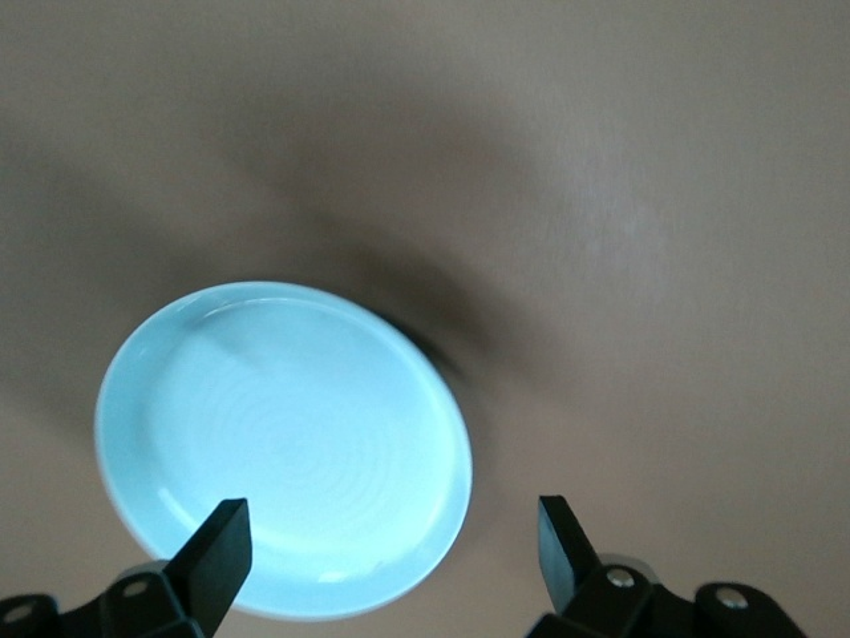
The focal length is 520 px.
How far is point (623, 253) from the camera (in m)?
0.22
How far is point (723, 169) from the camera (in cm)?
20.5
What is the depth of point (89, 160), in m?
0.23
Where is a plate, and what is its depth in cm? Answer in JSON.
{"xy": [270, 392], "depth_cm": 25.1}
